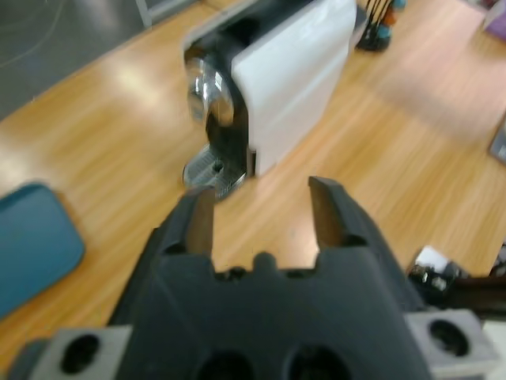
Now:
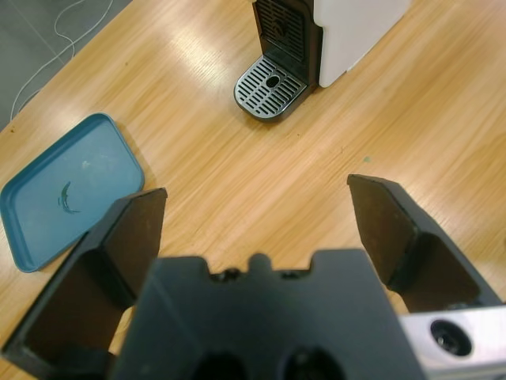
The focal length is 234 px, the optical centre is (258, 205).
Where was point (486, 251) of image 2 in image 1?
hidden
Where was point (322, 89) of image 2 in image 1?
[257, 176]
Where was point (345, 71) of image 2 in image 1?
[275, 163]
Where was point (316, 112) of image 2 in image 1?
[253, 192]
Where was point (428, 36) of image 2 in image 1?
[334, 139]
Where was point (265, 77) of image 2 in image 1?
[210, 164]
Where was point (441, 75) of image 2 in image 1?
[343, 170]
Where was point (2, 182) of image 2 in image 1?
out of view
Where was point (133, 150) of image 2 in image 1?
[73, 220]
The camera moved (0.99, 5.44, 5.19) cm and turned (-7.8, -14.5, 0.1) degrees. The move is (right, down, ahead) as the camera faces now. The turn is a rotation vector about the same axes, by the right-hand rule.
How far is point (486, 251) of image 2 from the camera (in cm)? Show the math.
In image 1: hidden, so can't triangulate
Estimated depth ≈ 25.0 cm
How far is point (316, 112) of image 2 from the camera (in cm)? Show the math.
In image 1: (253, 192)
Lens distortion: small
With the camera's turn undone = (253, 192) rotated by (7.8, 14.5, -0.1) degrees = (314, 159)
Shift in y = 159 − 112 = 47 px
Pixels from centre = 159 − 205 = -46 px
Depth = (focal length × move down − pixels from centre × move ahead) ÷ shift = (234 × 5.44 − (-46) × 5.19) ÷ 47 = (1272.96 − (-238.74)) ÷ 47 = 1511.7 ÷ 47 = 32.2 cm
